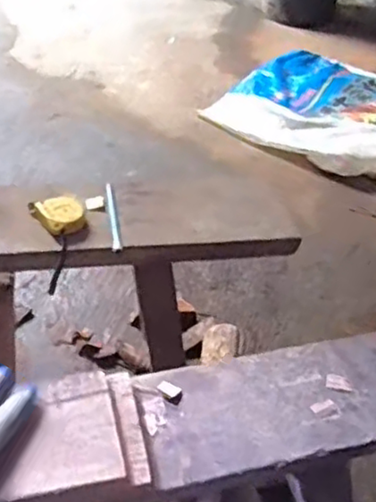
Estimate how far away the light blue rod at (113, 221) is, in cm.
87.8
